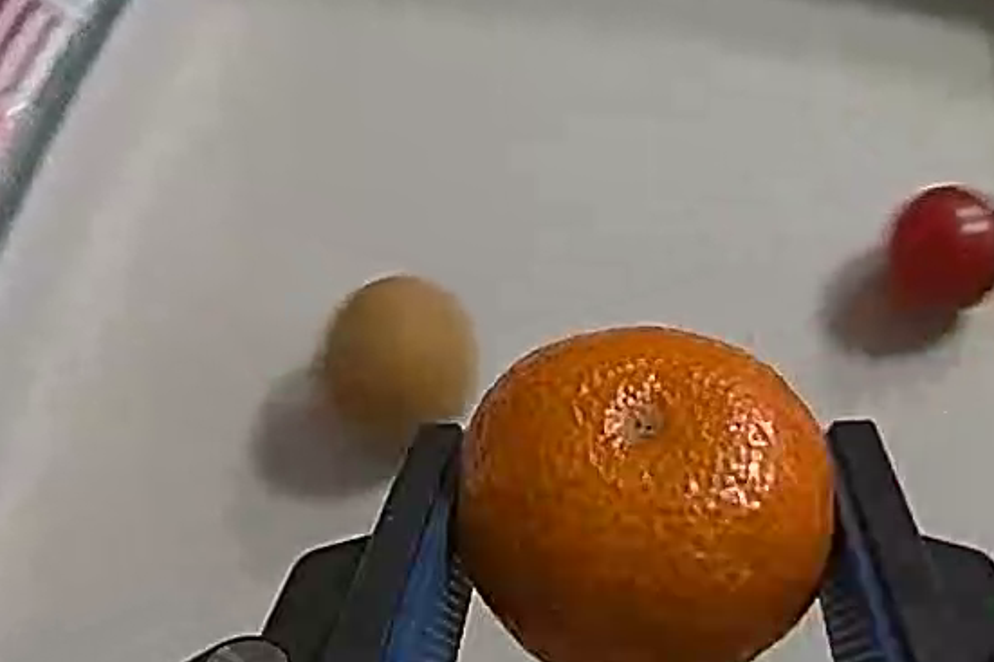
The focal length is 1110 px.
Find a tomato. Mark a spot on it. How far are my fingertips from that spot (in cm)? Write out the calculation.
Where the fingertips would meet: pixel (638, 467), depth ~ 13.1 cm
Tomato: pixel (953, 237), depth ~ 18.9 cm
Ahead = object depth - fingertip depth = 18.9 - 13.1 = 5.8 cm
Right of the fingertips ~ 5.5 cm
Down from the fingertips ~ -2.5 cm
Distance = sqrt(ahead**2 + right**2 + down**2) = sqrt(5.8**2 + 5.5**2 + (-2.5)**2) = 8.4 cm
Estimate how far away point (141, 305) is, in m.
0.19
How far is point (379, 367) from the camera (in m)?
0.16
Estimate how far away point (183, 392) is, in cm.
18.3
